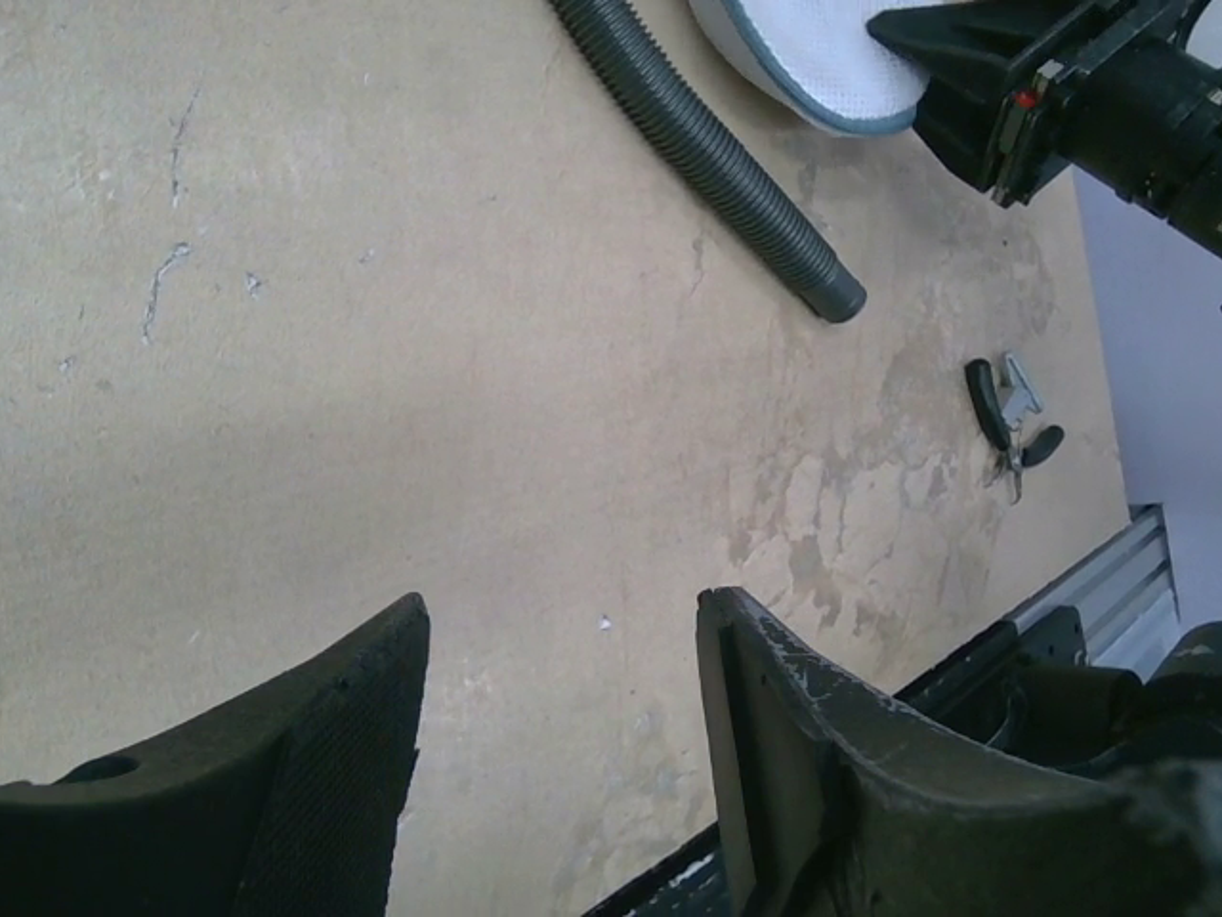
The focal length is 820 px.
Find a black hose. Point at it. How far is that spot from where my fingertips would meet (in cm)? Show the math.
Where the fingertips would meet: at (576, 605), depth ≈ 14.8 cm
Black hose: at (699, 148), depth ≈ 33.0 cm
Ahead = object depth - fingertip depth = 33.0 - 14.8 = 18.2 cm
Right of the fingertips ≈ 4.0 cm
Down from the fingertips ≈ -15.3 cm
Total distance = √(ahead² + right² + down²) = √(18.2² + 4.0² + (-15.3)²) = 24.1 cm
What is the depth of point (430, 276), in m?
0.272
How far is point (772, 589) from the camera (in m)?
0.369
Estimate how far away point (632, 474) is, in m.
0.321
